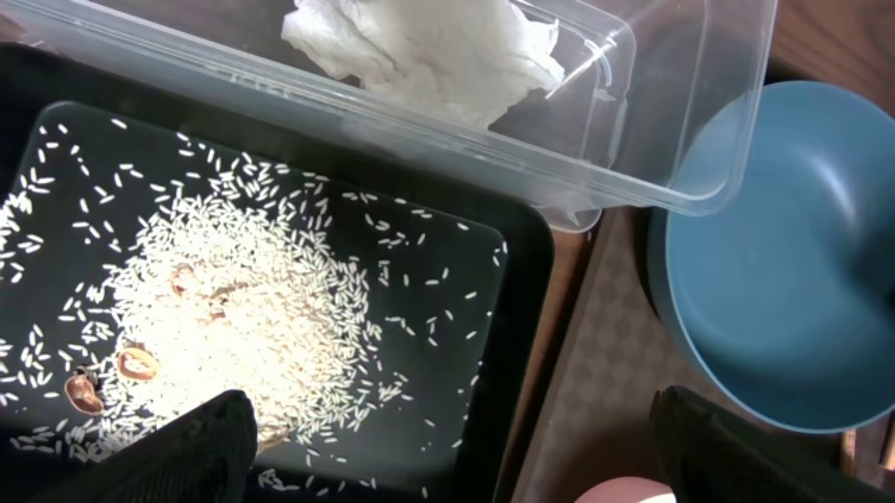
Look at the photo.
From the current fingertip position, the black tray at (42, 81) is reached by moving 18.5 centimeters to the left, 5.2 centimeters up and 14.6 centimeters forward.
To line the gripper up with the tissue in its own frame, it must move 6.1 centimeters up.
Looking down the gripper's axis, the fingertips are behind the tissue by 18.4 centimeters.
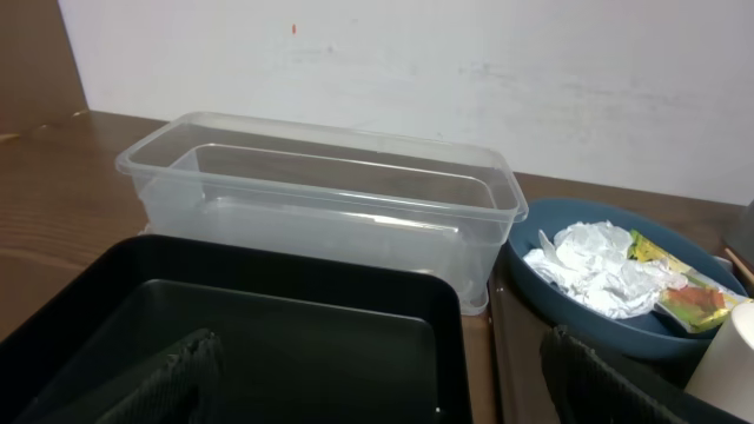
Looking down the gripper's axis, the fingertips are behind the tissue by 21.2 centimeters.
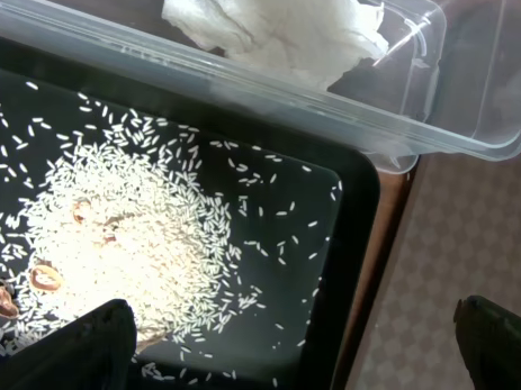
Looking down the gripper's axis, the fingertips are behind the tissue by 18.5 centimeters.
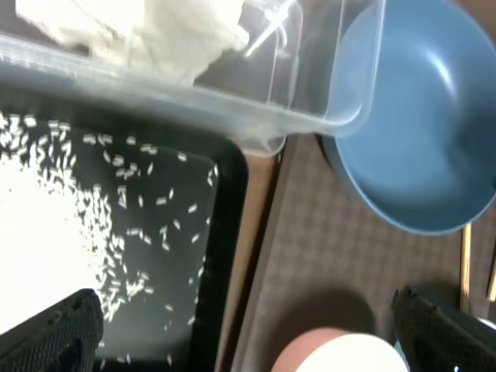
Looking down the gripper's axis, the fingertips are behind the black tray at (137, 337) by 9.8 centimeters.
